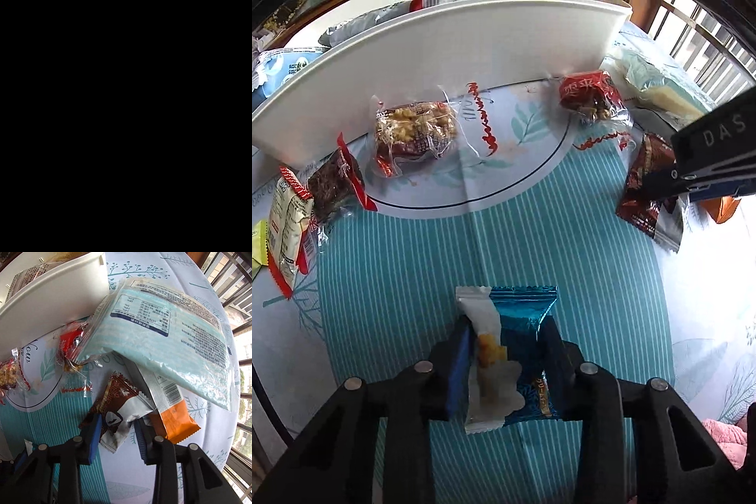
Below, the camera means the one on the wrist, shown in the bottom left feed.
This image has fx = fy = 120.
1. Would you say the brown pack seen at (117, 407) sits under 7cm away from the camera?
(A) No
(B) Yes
(A) No
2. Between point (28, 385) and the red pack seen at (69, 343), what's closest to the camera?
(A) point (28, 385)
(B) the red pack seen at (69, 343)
(B) the red pack seen at (69, 343)
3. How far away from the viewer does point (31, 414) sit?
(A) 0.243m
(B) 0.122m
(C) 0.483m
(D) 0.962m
(B) 0.122m
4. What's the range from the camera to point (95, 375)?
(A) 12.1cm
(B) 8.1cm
(A) 12.1cm
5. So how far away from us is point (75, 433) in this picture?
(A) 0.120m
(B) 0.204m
(A) 0.120m
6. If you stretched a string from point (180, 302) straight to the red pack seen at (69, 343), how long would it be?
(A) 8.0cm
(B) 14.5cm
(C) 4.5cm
(B) 14.5cm
